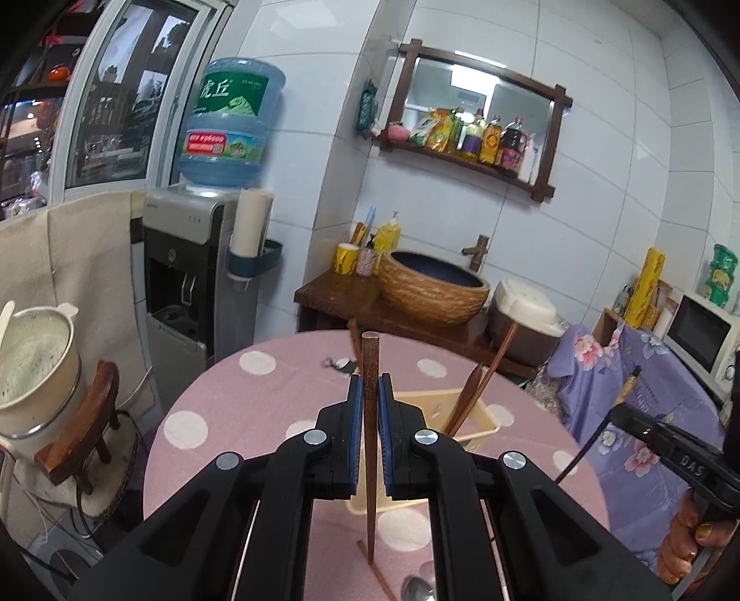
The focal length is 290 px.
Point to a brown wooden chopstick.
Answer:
(369, 444)

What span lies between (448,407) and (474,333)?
1.970 feet

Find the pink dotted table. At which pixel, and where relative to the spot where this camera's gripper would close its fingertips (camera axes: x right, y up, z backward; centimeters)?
(231, 416), offset (-20.8, -12.5, -23.8)

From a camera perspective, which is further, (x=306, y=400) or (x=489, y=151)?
(x=489, y=151)

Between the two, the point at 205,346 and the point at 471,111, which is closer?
the point at 205,346

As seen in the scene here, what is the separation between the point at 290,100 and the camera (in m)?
0.689

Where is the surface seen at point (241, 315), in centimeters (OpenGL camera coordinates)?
(-43.5, -1.7, -88.8)

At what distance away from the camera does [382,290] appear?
3.032 feet

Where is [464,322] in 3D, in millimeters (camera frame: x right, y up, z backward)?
(303, -41, -885)

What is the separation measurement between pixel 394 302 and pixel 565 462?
0.653m

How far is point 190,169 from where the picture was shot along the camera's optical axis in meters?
0.587

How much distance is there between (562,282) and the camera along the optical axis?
1.068m

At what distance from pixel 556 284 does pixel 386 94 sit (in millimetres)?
1116

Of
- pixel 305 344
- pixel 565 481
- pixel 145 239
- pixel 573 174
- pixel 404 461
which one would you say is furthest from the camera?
pixel 573 174

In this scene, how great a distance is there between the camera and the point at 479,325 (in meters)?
0.936

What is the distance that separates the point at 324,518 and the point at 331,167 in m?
0.863

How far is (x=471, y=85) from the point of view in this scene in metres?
0.862

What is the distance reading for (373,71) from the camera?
2.419 feet

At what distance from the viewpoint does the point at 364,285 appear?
102.8cm
